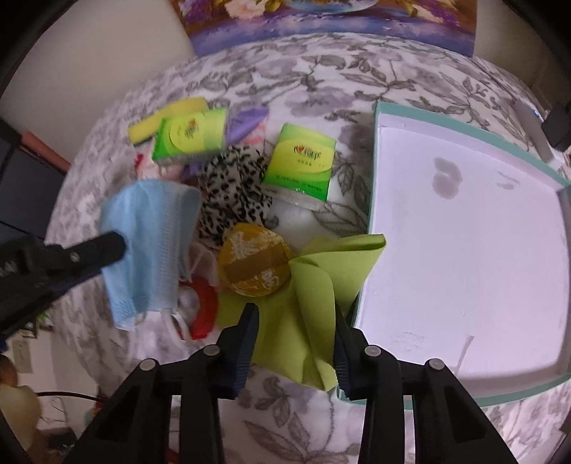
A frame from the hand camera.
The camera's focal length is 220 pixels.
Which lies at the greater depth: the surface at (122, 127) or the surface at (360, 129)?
surface at (122, 127)
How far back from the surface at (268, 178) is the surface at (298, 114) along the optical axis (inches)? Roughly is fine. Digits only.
2
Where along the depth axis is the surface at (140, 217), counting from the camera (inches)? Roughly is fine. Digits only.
4
